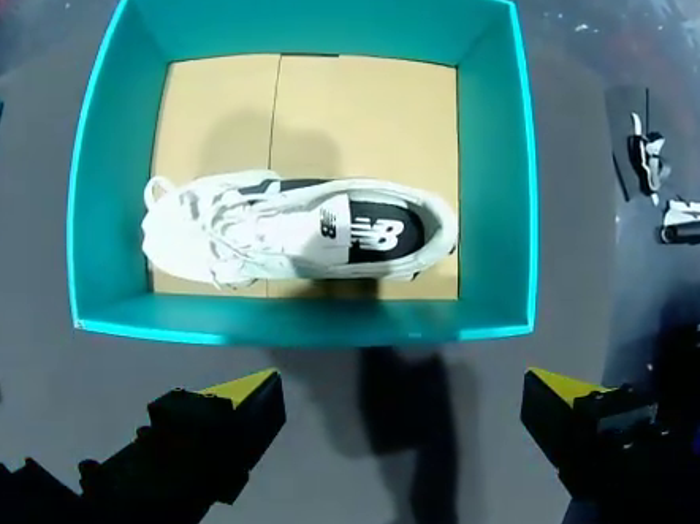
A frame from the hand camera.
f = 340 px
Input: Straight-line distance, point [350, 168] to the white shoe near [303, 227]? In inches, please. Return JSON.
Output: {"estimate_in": 5.0}
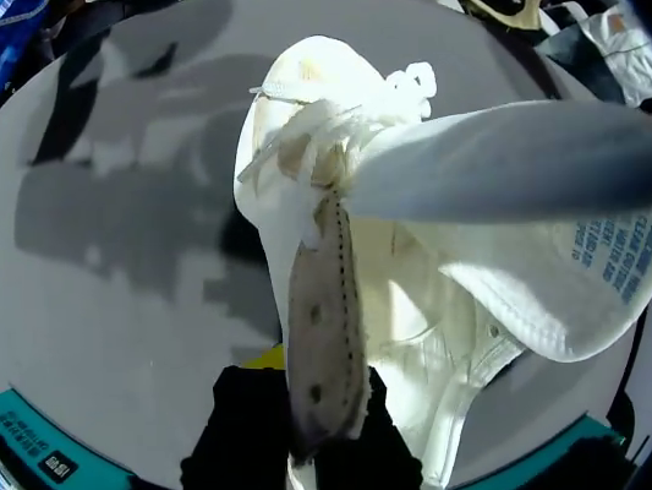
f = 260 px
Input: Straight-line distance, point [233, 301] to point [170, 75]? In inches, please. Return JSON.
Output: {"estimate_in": 8.5}
